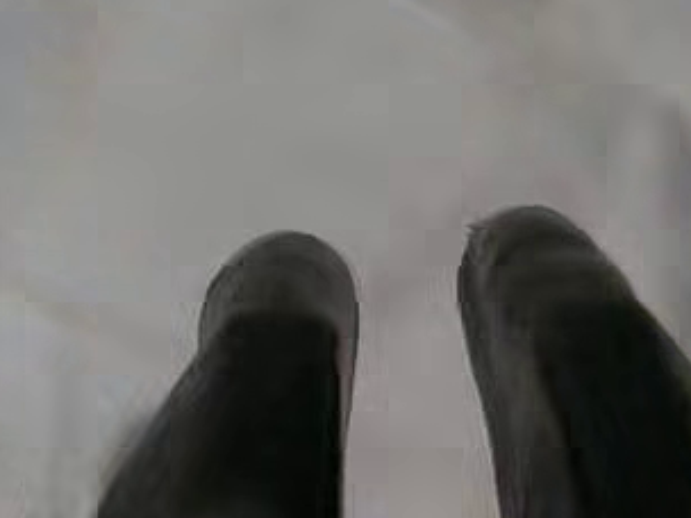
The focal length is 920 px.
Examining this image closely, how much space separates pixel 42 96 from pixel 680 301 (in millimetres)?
473

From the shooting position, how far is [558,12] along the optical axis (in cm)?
68.2

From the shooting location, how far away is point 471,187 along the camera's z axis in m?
0.627

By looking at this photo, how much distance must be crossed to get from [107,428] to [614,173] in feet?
1.311

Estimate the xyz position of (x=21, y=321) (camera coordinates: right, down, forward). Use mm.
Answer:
(-213, 42, 609)

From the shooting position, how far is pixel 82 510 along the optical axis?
0.596 metres

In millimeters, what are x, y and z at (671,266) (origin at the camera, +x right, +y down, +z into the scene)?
(243, 6, 669)

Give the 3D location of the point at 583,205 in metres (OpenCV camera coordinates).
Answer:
(0.170, -0.037, 0.649)

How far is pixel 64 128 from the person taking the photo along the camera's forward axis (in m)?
0.624

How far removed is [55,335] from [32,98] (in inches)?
6.23

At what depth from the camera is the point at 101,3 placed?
2.082 ft

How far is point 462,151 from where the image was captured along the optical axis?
63.1 cm

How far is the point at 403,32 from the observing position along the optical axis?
642mm

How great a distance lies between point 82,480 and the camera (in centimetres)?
59.7

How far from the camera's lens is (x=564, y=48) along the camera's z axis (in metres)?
0.676

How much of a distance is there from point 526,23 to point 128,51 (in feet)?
0.919

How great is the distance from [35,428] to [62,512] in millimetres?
58
